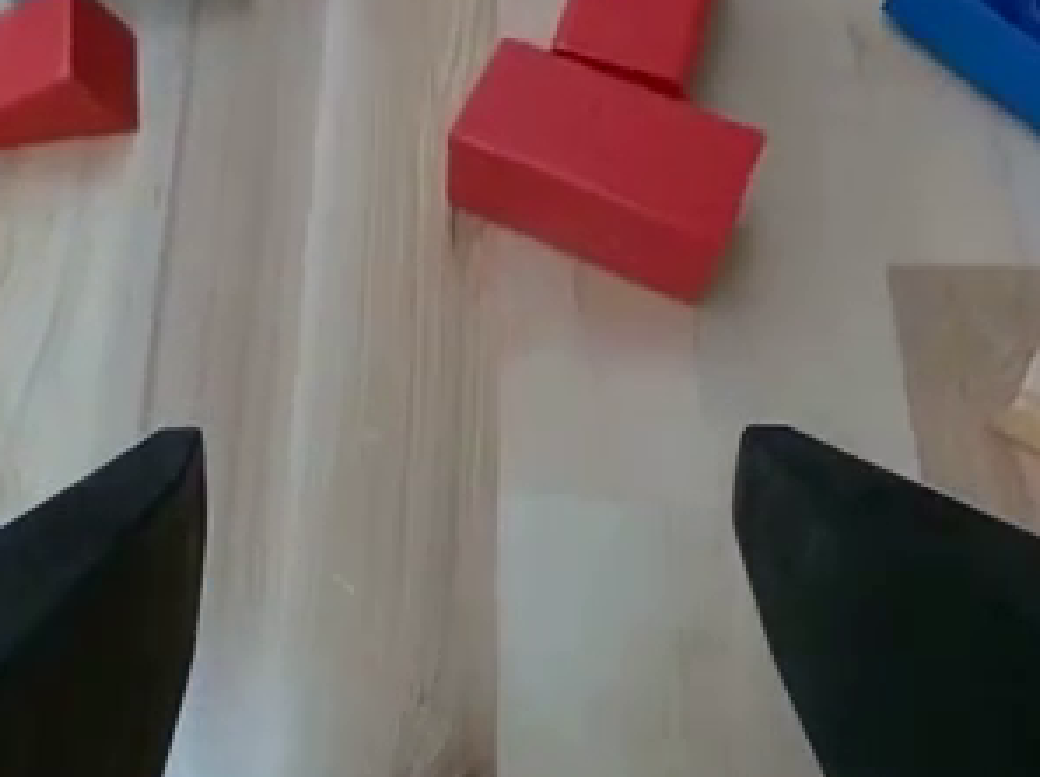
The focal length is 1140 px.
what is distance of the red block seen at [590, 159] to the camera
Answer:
23.4 centimetres
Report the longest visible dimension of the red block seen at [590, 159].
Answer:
5.9 centimetres
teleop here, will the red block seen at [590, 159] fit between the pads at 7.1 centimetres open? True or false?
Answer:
true
